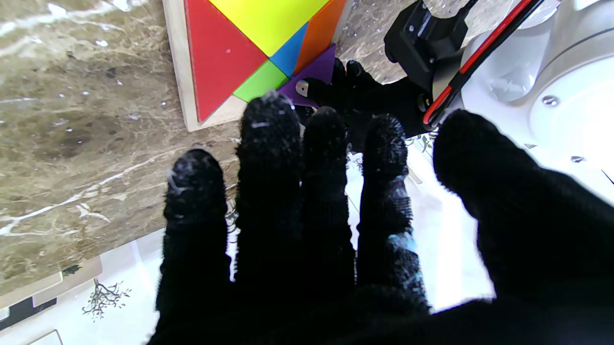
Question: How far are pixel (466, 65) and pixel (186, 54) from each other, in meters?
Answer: Around 0.192 m.

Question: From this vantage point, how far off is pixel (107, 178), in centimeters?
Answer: The depth is 28.2 cm.

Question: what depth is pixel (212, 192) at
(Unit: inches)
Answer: The camera is 3.5 in from pixel (212, 192).

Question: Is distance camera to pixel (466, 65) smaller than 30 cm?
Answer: Yes.

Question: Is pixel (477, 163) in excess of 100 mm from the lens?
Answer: No.

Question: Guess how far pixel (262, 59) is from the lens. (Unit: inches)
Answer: Somewhere near 9.5 in.

